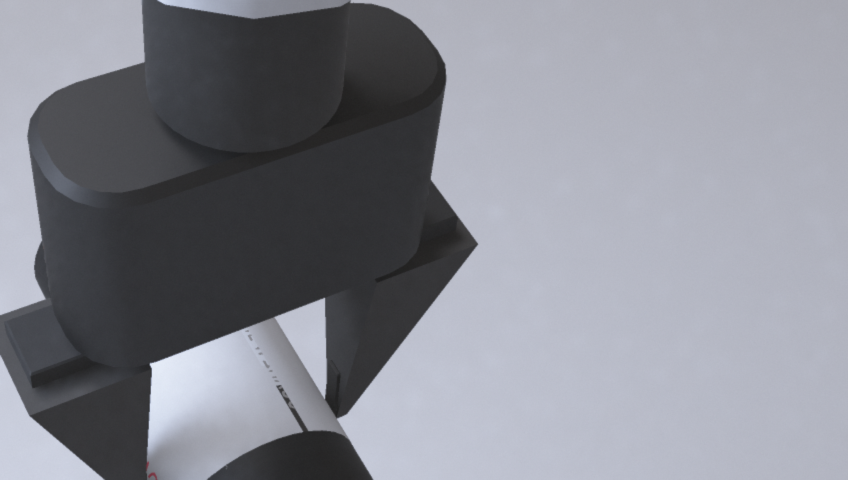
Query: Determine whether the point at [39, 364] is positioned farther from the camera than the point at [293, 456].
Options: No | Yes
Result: No
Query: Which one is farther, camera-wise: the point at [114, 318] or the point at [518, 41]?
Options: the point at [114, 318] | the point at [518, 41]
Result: the point at [518, 41]
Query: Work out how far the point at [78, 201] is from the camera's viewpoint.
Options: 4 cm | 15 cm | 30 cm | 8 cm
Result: 30 cm
